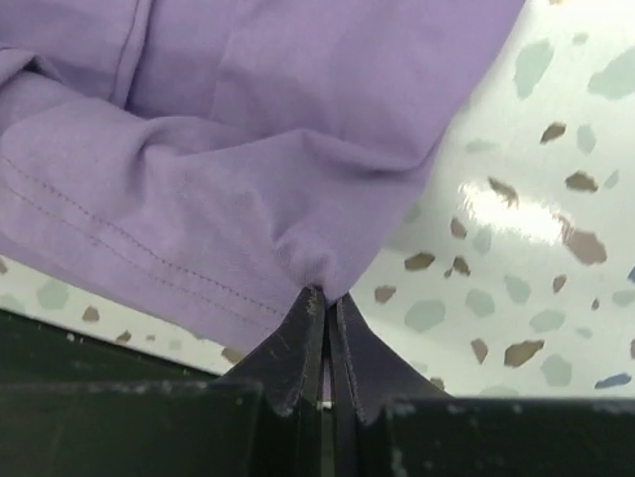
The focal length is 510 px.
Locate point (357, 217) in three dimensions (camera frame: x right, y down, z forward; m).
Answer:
(0.015, -0.008, 0.191)

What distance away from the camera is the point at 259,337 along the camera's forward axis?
0.169 meters

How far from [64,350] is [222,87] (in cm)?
16.9

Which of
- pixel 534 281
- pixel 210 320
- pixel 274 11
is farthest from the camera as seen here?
pixel 534 281

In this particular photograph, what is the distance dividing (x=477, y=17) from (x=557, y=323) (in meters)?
0.139

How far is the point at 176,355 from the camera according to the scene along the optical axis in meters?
0.270

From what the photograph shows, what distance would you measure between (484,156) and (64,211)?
16.0 cm

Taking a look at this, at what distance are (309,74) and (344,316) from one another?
0.384 ft

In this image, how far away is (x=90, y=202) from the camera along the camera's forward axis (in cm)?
16.3

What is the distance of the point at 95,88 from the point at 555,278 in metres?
0.216

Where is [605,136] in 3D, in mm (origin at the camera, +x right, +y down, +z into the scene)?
(116, -41, 201)

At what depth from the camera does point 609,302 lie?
22.4 cm

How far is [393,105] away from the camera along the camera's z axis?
0.195 m

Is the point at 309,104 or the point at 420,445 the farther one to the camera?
the point at 309,104

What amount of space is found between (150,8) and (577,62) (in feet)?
0.559

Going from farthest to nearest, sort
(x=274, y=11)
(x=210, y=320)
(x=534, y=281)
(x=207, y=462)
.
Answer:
(x=534, y=281) > (x=274, y=11) > (x=210, y=320) > (x=207, y=462)

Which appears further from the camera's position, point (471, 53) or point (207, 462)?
point (471, 53)

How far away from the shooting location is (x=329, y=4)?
0.634 feet

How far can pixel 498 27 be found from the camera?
188mm

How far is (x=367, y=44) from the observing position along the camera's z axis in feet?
0.636

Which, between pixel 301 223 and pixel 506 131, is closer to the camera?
pixel 301 223

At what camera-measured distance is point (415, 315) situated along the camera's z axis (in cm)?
24.1

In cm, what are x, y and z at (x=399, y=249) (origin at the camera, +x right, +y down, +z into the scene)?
(3.7, 0.5, 23.1)
